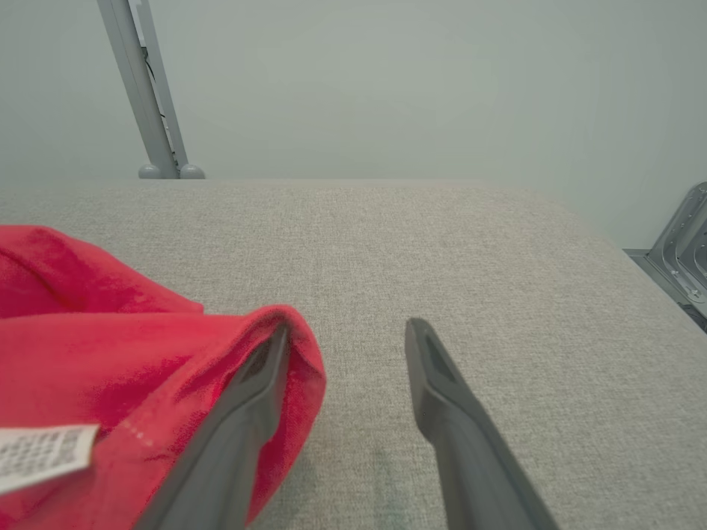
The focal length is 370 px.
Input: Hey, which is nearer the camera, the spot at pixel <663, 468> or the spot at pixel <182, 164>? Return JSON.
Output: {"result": "spot at pixel <663, 468>"}
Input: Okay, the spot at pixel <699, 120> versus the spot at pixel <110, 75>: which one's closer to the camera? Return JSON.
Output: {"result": "spot at pixel <110, 75>"}
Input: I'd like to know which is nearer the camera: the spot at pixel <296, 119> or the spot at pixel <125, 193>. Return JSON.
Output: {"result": "spot at pixel <125, 193>"}
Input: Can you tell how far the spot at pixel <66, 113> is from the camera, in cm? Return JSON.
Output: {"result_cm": 58.0}
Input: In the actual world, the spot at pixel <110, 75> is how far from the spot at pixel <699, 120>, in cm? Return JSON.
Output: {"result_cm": 96.9}
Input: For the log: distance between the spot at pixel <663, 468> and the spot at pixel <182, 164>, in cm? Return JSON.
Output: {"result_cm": 71.5}
